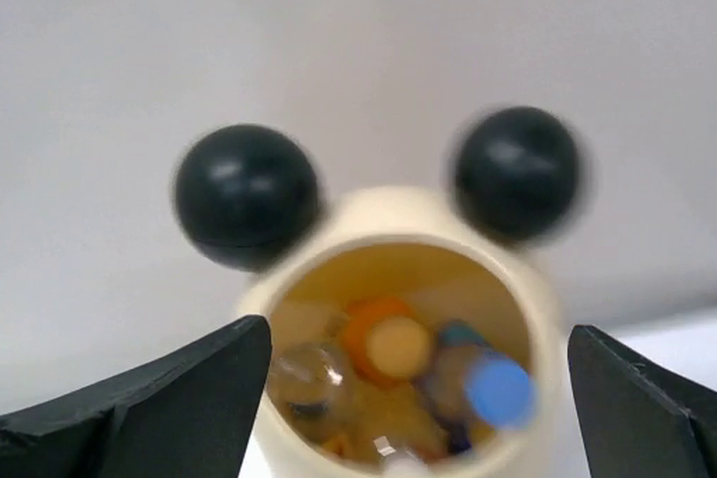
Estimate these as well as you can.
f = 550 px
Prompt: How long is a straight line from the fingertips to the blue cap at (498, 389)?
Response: around 13.8 cm

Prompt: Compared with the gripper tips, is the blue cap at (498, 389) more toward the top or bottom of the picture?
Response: bottom

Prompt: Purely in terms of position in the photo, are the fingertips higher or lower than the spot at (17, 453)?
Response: higher

